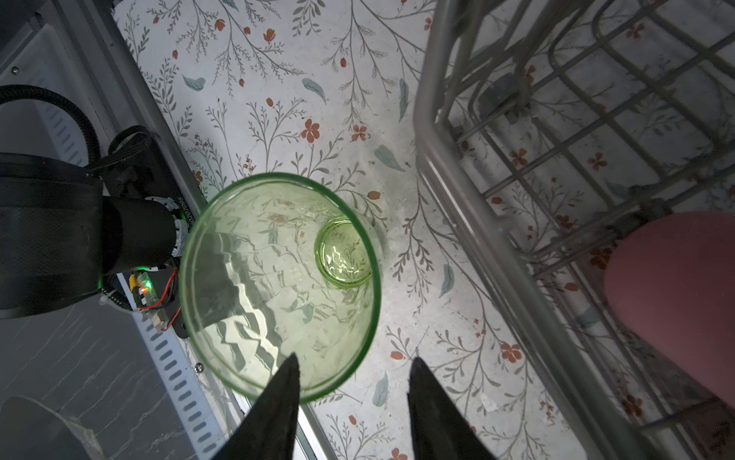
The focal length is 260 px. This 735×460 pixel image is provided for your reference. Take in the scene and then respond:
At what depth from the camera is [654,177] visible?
0.188 meters

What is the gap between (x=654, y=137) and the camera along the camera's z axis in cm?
18.8

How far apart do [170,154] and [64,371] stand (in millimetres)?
268

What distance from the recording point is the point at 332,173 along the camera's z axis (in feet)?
0.774

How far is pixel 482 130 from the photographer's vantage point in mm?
207

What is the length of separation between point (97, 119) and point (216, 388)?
30.5 cm

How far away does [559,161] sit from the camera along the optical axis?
0.201m

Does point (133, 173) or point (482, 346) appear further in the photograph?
point (133, 173)

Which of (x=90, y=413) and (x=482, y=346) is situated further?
(x=90, y=413)

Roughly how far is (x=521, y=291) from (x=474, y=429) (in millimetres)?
211

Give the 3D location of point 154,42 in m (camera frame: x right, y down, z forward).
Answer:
(-0.216, -0.183, 0.275)

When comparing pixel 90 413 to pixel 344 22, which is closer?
pixel 344 22

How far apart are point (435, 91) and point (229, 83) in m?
0.258

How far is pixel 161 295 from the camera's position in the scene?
25.7 centimetres

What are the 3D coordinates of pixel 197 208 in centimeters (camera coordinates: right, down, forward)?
(-16.1, -1.6, 26.1)

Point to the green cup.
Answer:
(278, 279)

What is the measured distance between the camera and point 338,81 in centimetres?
23.5

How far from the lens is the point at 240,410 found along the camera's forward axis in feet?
0.836
